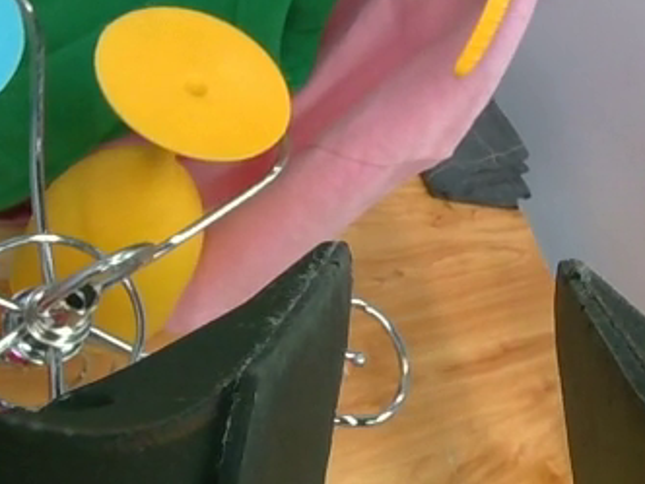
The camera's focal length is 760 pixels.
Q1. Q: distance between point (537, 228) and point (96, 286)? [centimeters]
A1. I'd say 84.5 cm.

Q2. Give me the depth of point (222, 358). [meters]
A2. Maybe 0.094 m.

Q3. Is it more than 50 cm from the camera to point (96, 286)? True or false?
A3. False.

